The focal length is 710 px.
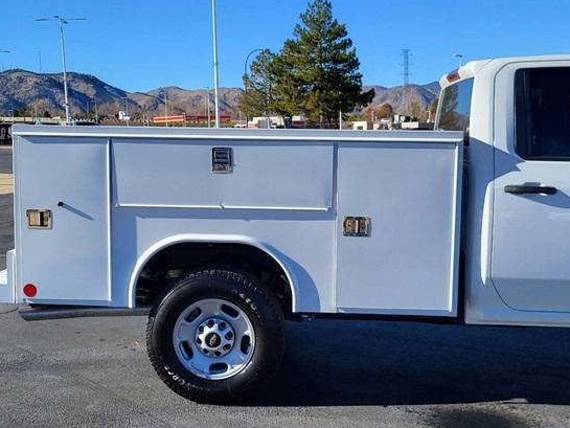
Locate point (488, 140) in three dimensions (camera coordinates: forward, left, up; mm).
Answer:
(4483, -1285, 461)

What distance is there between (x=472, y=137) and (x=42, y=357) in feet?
12.5

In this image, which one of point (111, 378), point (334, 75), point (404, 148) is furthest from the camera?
point (334, 75)

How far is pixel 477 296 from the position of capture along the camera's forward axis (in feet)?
14.9

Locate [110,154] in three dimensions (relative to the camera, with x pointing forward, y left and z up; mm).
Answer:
(4521, 1119, 382)

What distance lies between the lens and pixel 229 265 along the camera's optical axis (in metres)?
4.80

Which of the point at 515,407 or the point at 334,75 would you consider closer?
the point at 515,407

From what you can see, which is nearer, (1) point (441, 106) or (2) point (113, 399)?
(2) point (113, 399)

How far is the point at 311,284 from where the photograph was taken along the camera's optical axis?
4576 millimetres

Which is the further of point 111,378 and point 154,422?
point 111,378

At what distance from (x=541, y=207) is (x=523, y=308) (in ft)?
2.14

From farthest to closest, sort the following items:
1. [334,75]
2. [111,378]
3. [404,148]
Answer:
[334,75] → [111,378] → [404,148]

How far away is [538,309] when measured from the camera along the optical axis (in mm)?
4511

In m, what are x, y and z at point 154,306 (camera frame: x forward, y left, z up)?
(4.74, 0.88, -0.62)

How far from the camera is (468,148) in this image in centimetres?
468

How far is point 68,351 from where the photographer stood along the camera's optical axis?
5.95 meters

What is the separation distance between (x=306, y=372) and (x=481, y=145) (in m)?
2.20

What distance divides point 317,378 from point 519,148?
2231 mm

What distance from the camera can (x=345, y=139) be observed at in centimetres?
442

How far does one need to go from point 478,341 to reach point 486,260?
213 centimetres

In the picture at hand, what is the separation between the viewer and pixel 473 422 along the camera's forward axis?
14.9 ft

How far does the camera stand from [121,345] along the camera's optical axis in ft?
20.0

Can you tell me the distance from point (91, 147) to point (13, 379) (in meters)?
1.95
